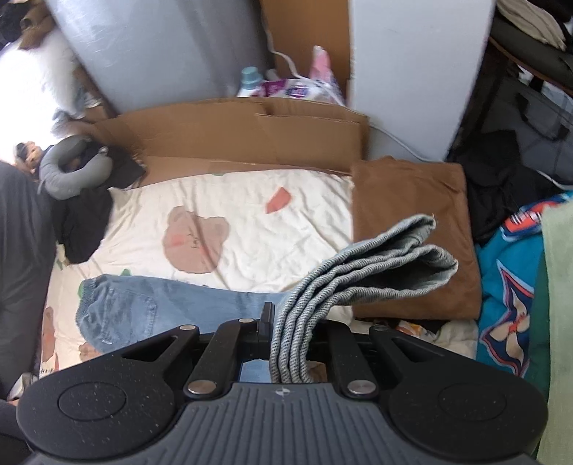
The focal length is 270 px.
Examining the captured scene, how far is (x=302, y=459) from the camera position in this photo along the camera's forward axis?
34mm

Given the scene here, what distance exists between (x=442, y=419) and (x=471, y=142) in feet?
2.542

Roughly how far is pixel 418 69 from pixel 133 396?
549 millimetres

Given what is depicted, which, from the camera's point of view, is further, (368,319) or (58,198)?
(58,198)

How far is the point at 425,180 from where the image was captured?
504 mm

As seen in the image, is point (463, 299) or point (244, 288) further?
point (244, 288)

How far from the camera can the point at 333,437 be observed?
39mm

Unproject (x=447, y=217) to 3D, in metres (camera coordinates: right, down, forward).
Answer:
(0.334, -0.034, 0.488)

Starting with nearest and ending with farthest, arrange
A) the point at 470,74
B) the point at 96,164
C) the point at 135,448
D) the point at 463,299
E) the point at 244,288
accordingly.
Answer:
the point at 135,448, the point at 470,74, the point at 463,299, the point at 244,288, the point at 96,164

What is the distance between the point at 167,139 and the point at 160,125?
0.203ft

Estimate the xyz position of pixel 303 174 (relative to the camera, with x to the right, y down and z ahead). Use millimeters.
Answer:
(45, -150, 691)

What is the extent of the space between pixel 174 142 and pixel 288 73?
418mm

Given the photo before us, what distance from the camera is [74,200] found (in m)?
0.679

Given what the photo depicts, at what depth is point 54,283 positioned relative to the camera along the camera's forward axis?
678 millimetres

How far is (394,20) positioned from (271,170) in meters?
0.505

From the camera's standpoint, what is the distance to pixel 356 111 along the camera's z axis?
0.508 m

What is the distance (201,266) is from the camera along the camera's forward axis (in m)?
0.632

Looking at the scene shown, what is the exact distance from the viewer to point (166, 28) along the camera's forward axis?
44.4cm

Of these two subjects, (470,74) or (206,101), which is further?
(206,101)

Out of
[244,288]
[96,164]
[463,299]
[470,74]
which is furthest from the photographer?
[96,164]

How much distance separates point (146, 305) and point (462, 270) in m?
0.723

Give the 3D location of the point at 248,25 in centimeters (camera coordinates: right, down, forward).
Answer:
(-10.7, -60.3, 60.9)

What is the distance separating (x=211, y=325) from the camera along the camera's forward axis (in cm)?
55.6
